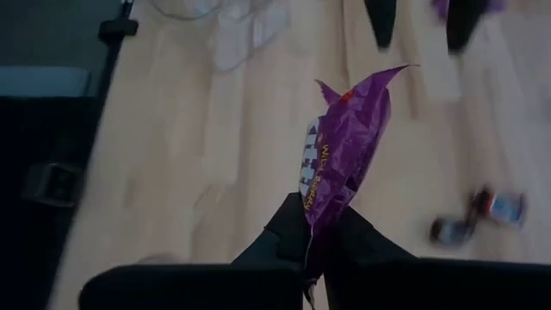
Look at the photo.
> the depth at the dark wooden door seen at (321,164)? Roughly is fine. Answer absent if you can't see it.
absent
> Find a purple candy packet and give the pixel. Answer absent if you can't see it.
(346,147)
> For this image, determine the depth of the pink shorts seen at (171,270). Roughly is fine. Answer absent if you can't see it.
absent
